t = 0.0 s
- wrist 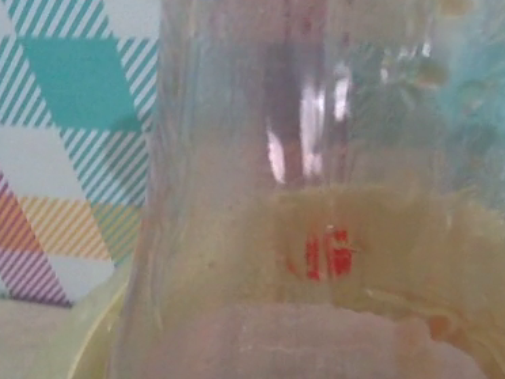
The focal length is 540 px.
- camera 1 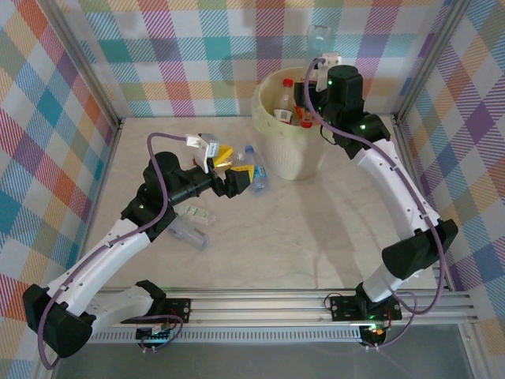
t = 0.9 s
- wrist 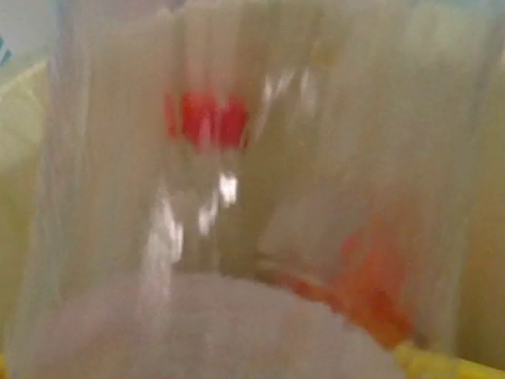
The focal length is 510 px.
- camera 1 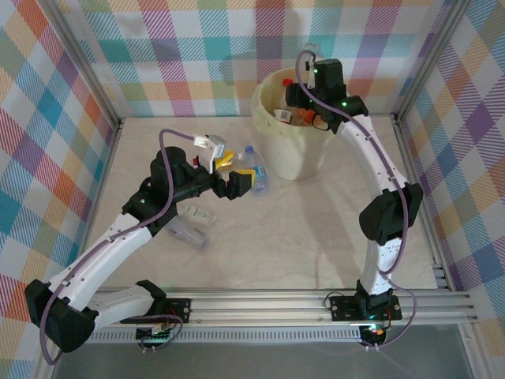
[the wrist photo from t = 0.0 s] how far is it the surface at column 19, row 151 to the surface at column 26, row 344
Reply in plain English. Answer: Looks like 0.241 metres.
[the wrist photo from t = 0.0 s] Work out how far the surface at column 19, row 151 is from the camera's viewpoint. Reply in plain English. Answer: It's roughly 0.547 metres from the lens.
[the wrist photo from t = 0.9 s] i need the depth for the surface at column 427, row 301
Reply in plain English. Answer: 0.265 metres, roughly.
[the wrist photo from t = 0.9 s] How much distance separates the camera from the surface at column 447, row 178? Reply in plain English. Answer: Around 0.255 metres.
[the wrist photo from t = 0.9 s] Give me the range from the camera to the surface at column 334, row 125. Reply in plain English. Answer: It's roughly 0.241 metres from the lens.
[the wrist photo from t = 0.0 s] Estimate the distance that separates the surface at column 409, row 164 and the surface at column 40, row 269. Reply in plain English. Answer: Roughly 0.472 metres in a straight line.
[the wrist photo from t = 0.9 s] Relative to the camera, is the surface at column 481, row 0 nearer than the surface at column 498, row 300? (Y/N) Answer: N
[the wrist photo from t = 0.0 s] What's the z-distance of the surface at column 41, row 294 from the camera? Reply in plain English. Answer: I'd say 0.703 metres.
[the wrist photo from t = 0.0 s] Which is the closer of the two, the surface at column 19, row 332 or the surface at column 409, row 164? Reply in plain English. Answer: The surface at column 409, row 164, it seems.
